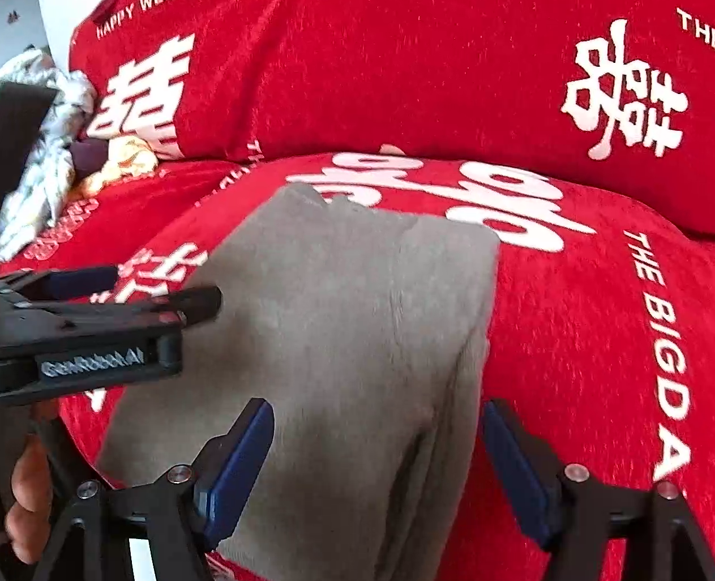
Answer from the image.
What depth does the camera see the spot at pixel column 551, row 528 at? around 0.055 metres
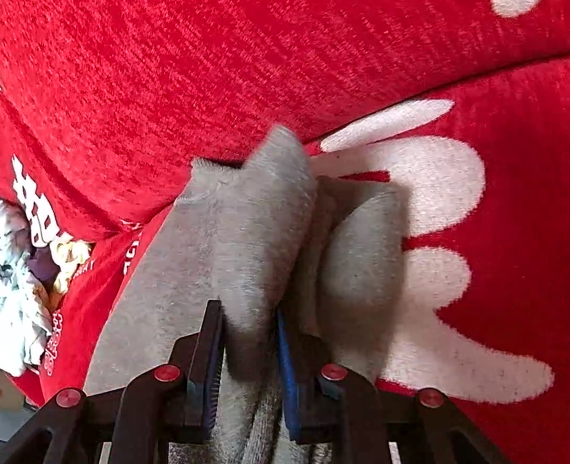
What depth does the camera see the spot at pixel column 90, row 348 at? around 0.464 metres
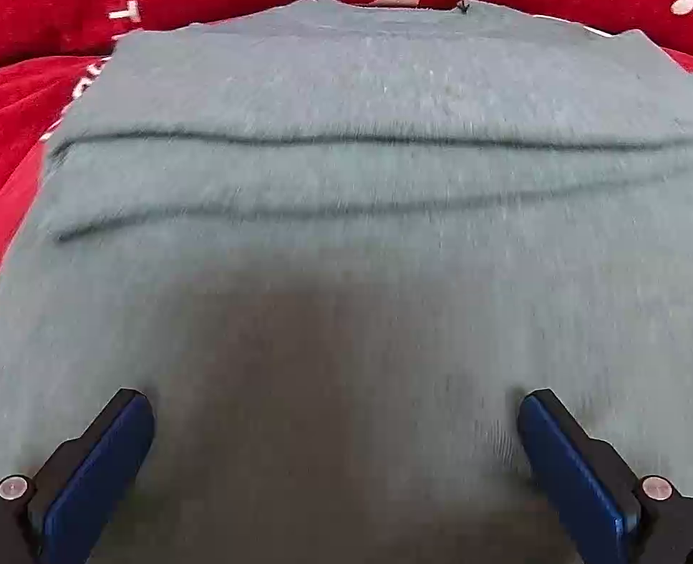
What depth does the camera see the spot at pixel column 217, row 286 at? around 0.133 metres
